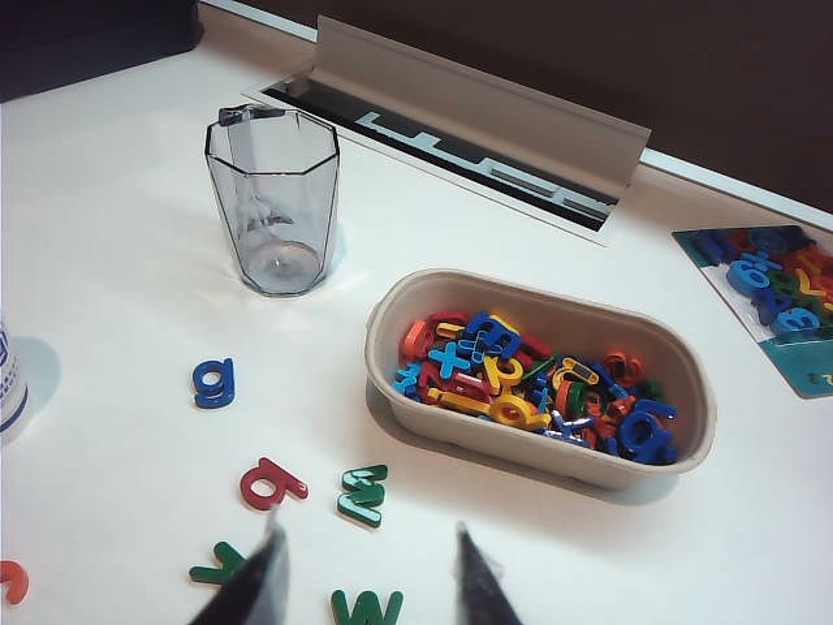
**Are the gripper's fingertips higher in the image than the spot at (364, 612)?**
yes

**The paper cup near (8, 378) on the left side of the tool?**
yes

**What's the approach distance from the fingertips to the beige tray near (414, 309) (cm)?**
approximately 25.3 centimetres

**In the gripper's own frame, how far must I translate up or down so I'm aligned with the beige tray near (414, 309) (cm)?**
11.1 centimetres down

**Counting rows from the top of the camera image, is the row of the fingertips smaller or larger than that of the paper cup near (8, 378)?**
larger

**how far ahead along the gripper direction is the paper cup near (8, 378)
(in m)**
approximately 0.169 metres

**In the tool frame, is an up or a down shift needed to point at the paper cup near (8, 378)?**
down

